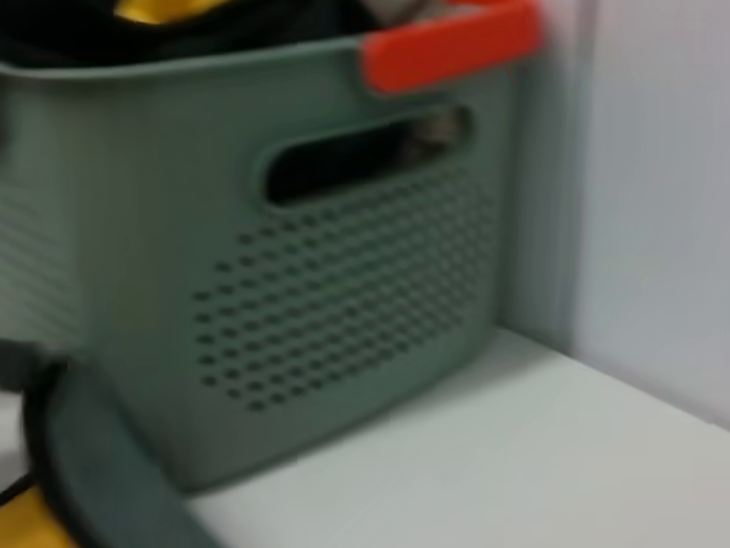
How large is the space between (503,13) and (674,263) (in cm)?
15.4

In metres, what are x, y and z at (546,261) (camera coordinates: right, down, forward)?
(0.107, -0.008, 0.514)

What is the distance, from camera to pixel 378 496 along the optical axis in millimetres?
409

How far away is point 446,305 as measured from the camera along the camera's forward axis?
48.2 centimetres

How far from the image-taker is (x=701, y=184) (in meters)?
0.425

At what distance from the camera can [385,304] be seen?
17.57 inches

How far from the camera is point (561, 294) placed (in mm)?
513

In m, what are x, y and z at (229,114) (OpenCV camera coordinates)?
(-0.054, -0.064, 0.346)

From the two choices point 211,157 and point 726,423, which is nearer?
point 211,157

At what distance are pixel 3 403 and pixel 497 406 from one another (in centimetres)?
27.5

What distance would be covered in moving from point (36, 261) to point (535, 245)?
10.97 inches

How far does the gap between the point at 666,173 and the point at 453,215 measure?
10.7 centimetres

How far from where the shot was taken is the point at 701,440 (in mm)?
443

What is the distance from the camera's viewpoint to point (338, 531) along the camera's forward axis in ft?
1.276

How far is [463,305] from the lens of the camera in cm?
49.4

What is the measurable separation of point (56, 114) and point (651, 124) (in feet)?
0.919

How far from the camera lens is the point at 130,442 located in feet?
1.231

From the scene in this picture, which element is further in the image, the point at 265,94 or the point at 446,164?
the point at 446,164

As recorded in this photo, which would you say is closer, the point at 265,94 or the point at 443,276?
the point at 265,94

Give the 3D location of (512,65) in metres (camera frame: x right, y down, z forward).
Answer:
(0.079, -0.112, 0.467)

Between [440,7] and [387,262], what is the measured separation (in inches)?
5.54
